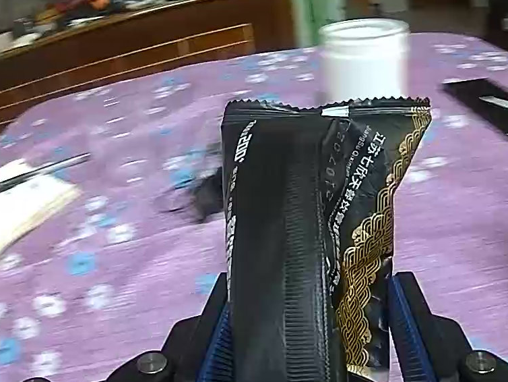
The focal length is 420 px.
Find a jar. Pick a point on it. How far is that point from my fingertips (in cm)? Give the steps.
Where the fingertips would meet: at (312, 283), depth ~ 13.1 cm
Jar: at (365, 57), depth ~ 38.1 cm
Forward = object depth - fingertip depth = 38.1 - 13.1 = 25.0 cm
Right of the fingertips ~ 4.9 cm
Down from the fingertips ~ -14.5 cm
Straight-line distance = sqrt(forward**2 + right**2 + down**2) = sqrt(25.0**2 + 4.9**2 + (-14.5)**2) = 29.3 cm
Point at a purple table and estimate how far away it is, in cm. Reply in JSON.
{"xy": [133, 273], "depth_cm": 27.5}
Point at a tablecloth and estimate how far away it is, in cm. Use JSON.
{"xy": [469, 245], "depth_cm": 26.9}
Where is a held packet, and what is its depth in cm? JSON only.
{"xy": [315, 273], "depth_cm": 8.9}
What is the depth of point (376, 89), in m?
0.397
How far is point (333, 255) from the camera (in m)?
0.107
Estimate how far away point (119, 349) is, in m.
0.217
